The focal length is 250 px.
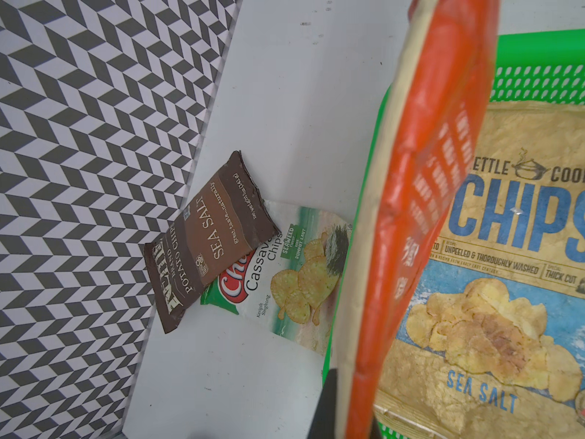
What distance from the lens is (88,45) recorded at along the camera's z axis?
39.2cm

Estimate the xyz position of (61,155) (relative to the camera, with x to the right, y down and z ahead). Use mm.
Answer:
(-310, -80, 403)

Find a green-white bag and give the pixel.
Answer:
(302, 281)

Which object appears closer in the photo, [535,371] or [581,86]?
[535,371]

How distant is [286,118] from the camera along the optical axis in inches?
16.89

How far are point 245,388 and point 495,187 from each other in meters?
0.45

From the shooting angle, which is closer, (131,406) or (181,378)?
(181,378)

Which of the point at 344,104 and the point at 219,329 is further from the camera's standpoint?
the point at 219,329

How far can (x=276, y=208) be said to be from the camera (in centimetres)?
40.2

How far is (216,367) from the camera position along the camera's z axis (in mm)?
450

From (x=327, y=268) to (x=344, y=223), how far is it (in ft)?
0.22

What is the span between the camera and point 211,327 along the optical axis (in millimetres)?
468

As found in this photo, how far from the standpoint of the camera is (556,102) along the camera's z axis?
197 mm

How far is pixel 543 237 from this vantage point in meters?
0.17

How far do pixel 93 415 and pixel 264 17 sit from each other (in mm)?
796

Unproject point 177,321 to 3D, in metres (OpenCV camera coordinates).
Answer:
(-0.198, 0.170, 0.462)

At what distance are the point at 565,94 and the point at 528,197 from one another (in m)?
0.10

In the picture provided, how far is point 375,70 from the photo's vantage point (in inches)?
13.89
